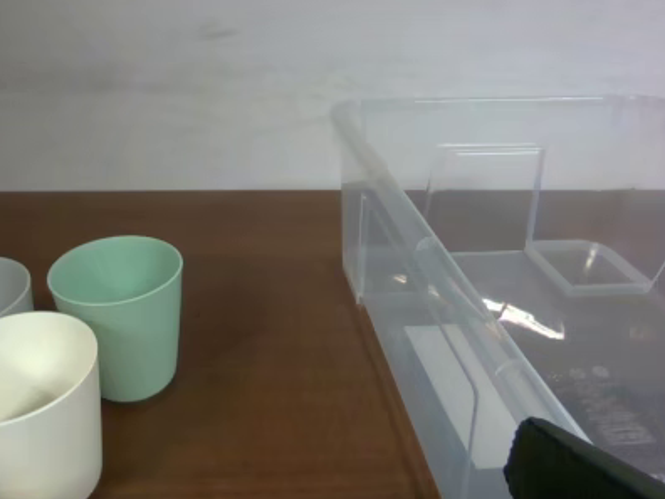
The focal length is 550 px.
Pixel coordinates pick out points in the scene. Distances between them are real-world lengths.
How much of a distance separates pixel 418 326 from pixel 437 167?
22.5 centimetres

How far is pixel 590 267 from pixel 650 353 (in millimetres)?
115

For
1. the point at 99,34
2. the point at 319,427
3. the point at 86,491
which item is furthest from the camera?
the point at 99,34

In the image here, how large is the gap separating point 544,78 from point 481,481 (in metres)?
0.498

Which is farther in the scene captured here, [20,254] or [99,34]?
[99,34]

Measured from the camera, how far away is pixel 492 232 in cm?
51.5

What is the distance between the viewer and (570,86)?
0.614 metres

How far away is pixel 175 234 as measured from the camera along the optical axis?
1.696 feet

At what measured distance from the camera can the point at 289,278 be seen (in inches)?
18.13

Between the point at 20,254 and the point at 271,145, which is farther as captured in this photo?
the point at 271,145

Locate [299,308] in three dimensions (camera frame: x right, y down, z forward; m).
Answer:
(-0.027, 0.046, 0.425)

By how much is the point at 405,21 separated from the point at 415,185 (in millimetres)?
190

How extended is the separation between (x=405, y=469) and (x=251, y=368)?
0.117m

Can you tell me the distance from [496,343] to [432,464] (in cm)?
12.8

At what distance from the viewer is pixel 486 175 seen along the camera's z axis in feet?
1.604

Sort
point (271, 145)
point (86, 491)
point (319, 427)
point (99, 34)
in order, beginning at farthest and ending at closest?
point (271, 145) → point (99, 34) → point (319, 427) → point (86, 491)

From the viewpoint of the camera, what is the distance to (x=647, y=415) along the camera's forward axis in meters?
0.353

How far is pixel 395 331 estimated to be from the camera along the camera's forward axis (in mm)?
333

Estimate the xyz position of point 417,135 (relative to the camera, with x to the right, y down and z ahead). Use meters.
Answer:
(0.067, -0.093, 0.461)

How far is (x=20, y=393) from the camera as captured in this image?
268mm

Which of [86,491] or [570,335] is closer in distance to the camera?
[86,491]

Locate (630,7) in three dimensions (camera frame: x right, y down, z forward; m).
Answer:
(0.291, -0.239, 0.586)

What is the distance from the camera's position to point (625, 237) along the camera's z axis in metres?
0.513
